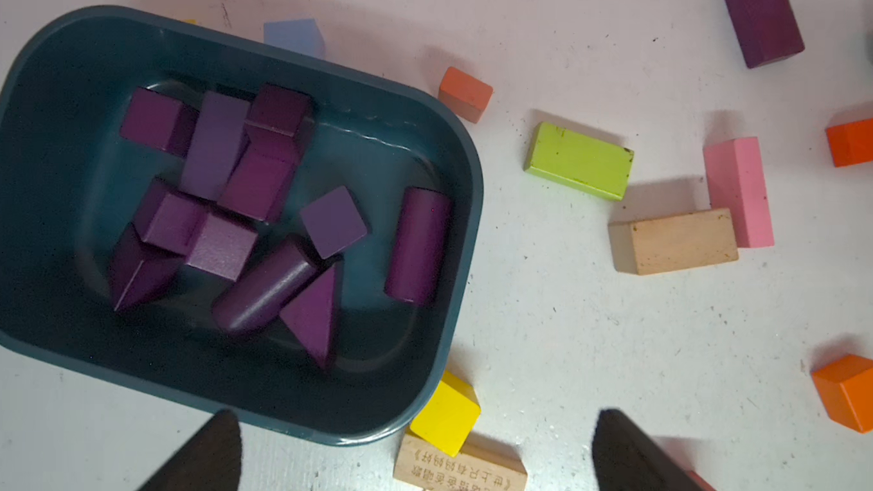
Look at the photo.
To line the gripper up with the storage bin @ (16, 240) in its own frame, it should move 21 cm to the left and 4 cm down.
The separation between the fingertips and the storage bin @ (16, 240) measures 25 cm.
